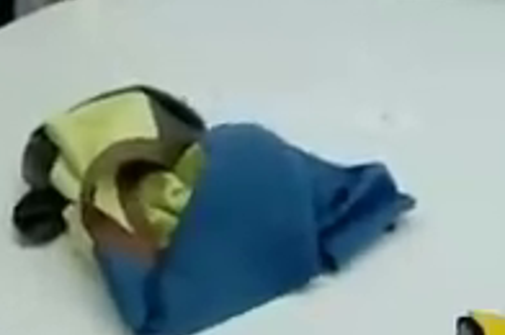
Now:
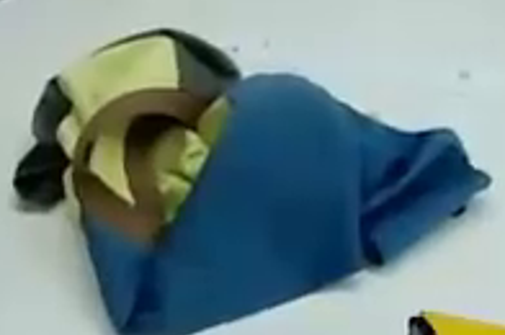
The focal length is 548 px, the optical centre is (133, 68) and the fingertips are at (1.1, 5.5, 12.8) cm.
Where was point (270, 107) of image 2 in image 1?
[237, 152]
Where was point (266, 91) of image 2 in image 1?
[232, 139]
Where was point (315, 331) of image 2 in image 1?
[292, 330]
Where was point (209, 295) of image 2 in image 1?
[202, 301]
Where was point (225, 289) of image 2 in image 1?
[214, 297]
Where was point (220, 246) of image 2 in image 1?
[205, 263]
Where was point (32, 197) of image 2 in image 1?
[30, 233]
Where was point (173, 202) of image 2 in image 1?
[164, 230]
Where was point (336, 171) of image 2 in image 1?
[295, 201]
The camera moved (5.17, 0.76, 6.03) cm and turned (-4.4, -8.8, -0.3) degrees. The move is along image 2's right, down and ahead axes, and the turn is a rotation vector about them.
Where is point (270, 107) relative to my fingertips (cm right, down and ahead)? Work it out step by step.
Same point in image 1: (237, 152)
Lens distortion: small
Without the rotation = (237, 152) rotated by (4.4, 8.8, 0.3) degrees = (326, 113)
Shift in x = 326 − 270 = 56 px
Pixels from centre = 326 − 133 = 193 px
Depth = (focal length × move right − pixels from centre × move ahead) ÷ shift = (548 × 5.17 − 193 × 6.03) ÷ 56 = (2833.16 − 1163.79) ÷ 56 = 1669.37 ÷ 56 = 29.8 cm
Right of the camera ≈ 7.6 cm
Down from the camera ≈ 2.2 cm
Offset = (right, down, depth) − fingertips = (7.6, 2.2, 29.8) − (1.1, 5.5, 12.8) = (6.5, -3.3, 17.0) cm
Would closing now pinch that exact spot? no
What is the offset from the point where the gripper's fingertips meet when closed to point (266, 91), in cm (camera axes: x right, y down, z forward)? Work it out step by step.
Same point in image 1: (232, 139)
Lens distortion: small
Without the rotation = (232, 139) rotated by (4.4, 8.8, 0.3) degrees = (321, 99)
Shift in x = 321 − 266 = 55 px
Pixels from centre = 321 − 133 = 188 px
Depth = (focal length × move right − pixels from centre × move ahead) ÷ shift = (548 × 5.17 − 188 × 6.03) ÷ 55 = (2833.16 − 1133.64) ÷ 55 = 1699.52 ÷ 55 = 30.9 cm
Right of the camera = (x − centre x) × depth ÷ focal length = (266 − 133) × 30.9 ÷ 548 = 7.5 cm
Down from the camera = (y − centre y) × depth ÷ focal length = (91 − 68) × 30.9 ÷ 548 = 1.3 cm
Offset = (right, down, depth) − fingertips = (7.5, 1.3, 30.9) − (1.1, 5.5, 12.8) = (6.4, -4.2, 18.1) cm
Would closing now pinch that exact spot? no
